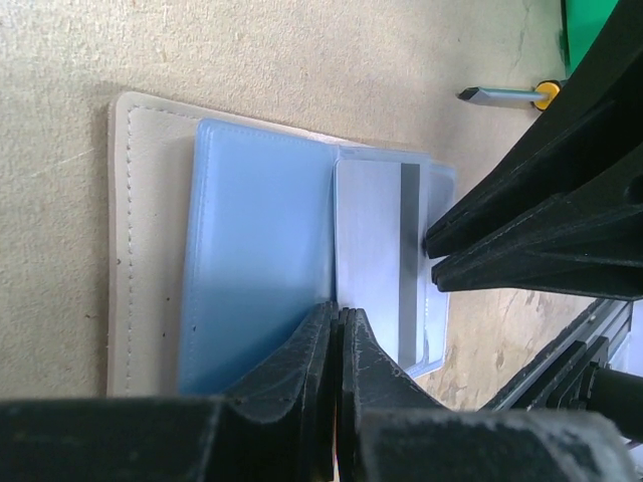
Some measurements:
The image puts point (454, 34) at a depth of 8.0 inches.
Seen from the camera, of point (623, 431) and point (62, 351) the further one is point (623, 431).
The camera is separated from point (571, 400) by 15.3 inches.
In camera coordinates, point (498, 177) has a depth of 6.0 inches.
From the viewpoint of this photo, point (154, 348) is 4.6 inches away.
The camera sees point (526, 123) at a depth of 10.9 inches.
